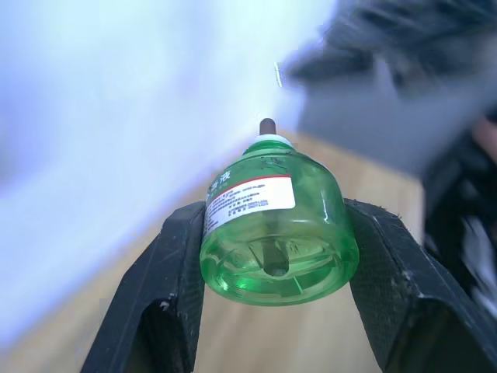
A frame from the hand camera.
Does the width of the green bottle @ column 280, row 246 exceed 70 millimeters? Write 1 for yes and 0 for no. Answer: 0
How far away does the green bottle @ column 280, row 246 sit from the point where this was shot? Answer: approx. 75 millimeters
